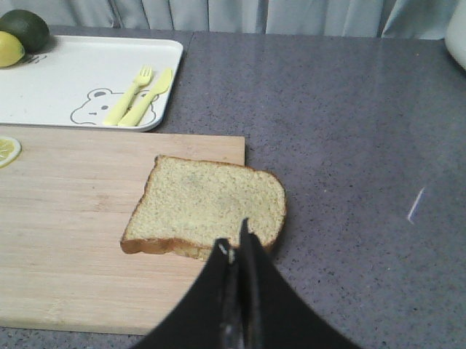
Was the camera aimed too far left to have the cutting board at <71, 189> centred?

no

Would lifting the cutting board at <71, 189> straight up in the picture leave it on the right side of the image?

no

